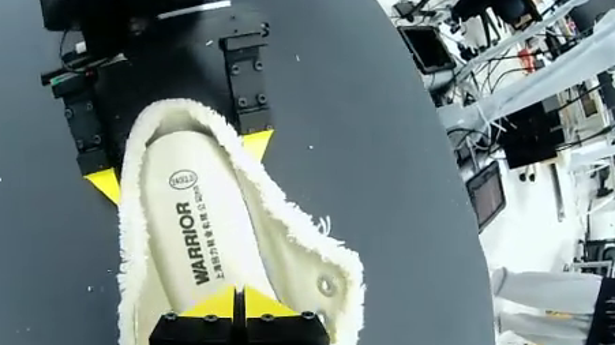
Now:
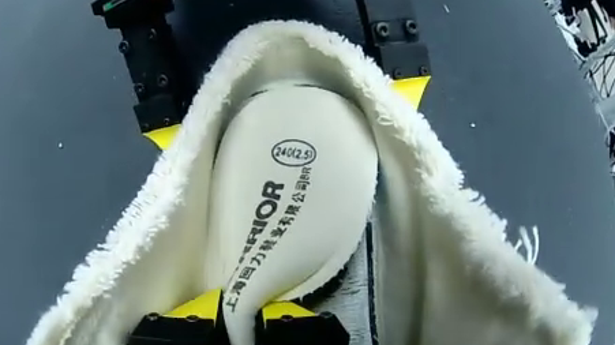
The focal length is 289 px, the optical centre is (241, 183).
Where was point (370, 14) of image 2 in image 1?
[234, 92]
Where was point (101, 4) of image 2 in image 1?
[48, 78]
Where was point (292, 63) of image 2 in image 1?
[179, 122]
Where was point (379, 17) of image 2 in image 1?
[241, 94]
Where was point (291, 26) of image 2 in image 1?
[180, 104]
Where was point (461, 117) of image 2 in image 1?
[304, 145]
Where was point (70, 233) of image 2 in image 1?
[19, 253]
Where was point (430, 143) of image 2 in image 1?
[263, 179]
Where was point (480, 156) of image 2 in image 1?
[319, 171]
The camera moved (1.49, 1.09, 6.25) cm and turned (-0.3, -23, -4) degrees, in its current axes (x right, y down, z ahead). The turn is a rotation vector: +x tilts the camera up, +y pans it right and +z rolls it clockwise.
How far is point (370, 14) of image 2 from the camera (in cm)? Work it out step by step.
Same point in image 1: (234, 92)
Lens distortion: too large to triangulate
Estimated depth: about 8.4 cm
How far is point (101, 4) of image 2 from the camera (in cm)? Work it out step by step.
Same point in image 1: (48, 78)
Lens distortion: too large to triangulate
Estimated depth: about 9.7 cm
